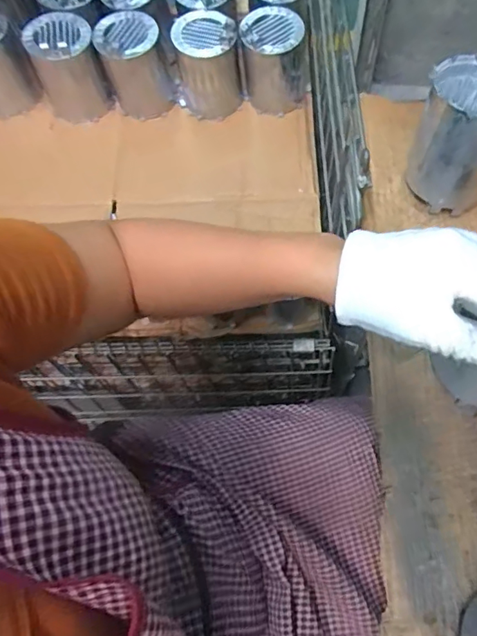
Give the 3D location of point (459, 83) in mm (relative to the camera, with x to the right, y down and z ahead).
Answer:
(219, -231, 464)

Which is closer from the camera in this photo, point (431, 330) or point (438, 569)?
point (431, 330)

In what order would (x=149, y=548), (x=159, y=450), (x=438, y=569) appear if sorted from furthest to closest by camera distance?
(x=159, y=450)
(x=438, y=569)
(x=149, y=548)

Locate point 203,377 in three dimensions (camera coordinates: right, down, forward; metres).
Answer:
(-0.060, 0.118, 1.028)

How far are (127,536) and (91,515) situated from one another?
0.030 metres

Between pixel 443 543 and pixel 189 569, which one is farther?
pixel 189 569

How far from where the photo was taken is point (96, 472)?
319 millimetres

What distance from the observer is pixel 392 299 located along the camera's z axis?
296 millimetres

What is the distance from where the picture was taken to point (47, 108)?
30.77 inches

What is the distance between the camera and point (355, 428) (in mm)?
623

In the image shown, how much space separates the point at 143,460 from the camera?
1.715 feet

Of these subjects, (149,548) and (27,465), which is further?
(149,548)

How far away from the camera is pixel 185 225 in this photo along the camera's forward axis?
40.9 cm

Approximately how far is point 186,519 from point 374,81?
0.537 m

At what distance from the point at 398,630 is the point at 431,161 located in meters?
0.416

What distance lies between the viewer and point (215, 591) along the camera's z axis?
48.0 cm

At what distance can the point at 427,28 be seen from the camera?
0.519 meters

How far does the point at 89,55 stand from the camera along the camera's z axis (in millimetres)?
725

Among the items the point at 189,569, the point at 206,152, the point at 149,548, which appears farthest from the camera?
the point at 206,152

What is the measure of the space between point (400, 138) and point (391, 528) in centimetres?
40.7

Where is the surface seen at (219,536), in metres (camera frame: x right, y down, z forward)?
(-0.014, 0.215, 0.509)

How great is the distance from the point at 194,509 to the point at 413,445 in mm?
220

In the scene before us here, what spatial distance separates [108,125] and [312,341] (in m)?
0.453
